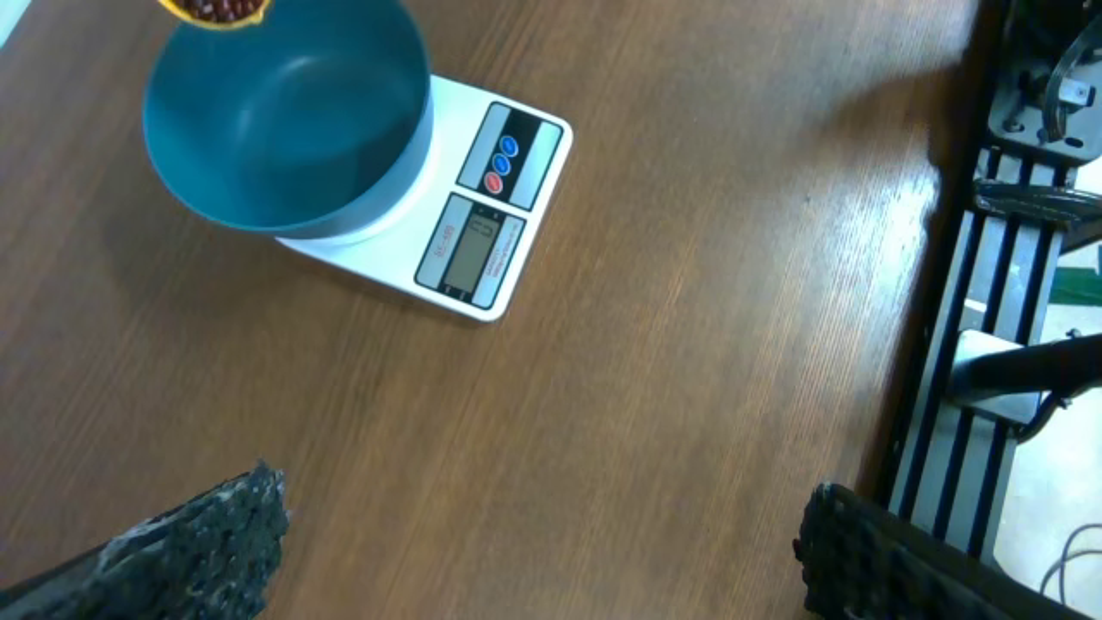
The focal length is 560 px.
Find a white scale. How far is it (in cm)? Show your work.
Location: (445, 248)
Opposite edges: (389, 285), (467, 86)
Size in the image = √((467 - 389)² + (285 - 86)²) = 214 px
Actual size ≈ 15.3 cm
Distance = focal length · actual size / size in the image = 560 · 15.3 / 214 = 40.0 cm
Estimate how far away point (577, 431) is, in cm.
36.3
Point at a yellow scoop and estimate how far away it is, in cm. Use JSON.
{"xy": [219, 24], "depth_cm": 27.7}
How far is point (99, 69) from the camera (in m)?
0.451
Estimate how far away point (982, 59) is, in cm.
40.1
